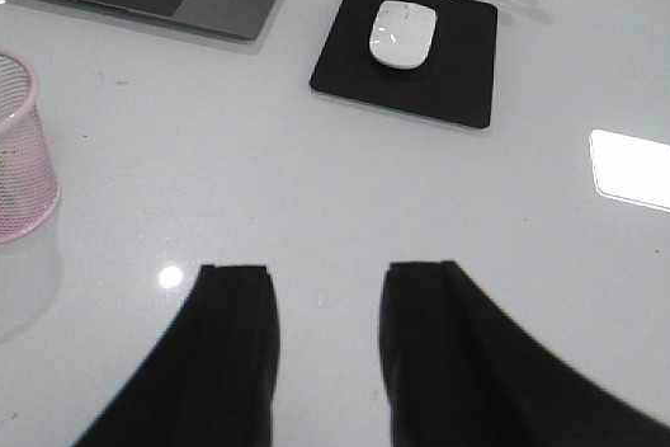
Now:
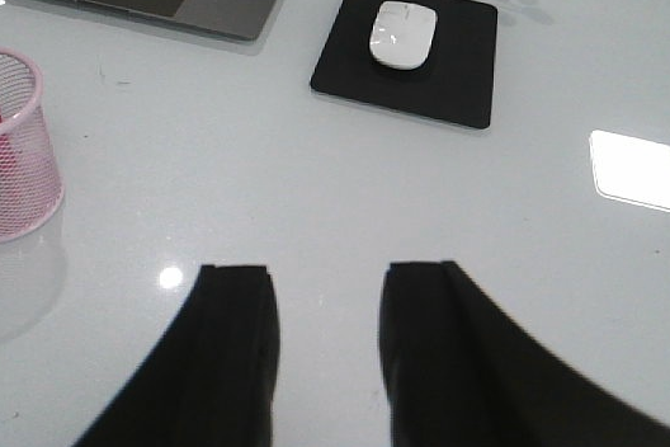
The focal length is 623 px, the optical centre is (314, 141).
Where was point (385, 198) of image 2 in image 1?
[384, 198]
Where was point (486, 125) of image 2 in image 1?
[486, 124]
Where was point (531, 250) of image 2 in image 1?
[531, 251]
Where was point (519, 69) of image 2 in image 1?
[519, 68]
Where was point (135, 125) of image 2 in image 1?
[134, 124]
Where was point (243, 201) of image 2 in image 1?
[242, 201]
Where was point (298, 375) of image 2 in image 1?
[298, 376]
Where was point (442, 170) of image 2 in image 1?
[442, 170]
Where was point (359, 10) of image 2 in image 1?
[359, 10]
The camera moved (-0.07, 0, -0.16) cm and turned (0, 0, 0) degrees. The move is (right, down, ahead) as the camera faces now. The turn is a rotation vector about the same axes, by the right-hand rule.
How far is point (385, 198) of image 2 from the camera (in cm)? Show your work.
Match in image 1: (384, 198)
Lens distortion: small
With the camera's turn undone = (384, 198) rotated by (0, 0, 0) degrees = (384, 198)
Shift in x = 384 - 385 = -1 px, too small to triangulate
Estimated depth ≈ 47.9 cm
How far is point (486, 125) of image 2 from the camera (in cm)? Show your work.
Match in image 1: (486, 124)
Lens distortion: small
With the camera's turn undone = (486, 124) rotated by (0, 0, 0) degrees = (486, 124)
Shift in y = 124 - 125 = -1 px, too small to triangulate
Estimated depth ≈ 54.8 cm
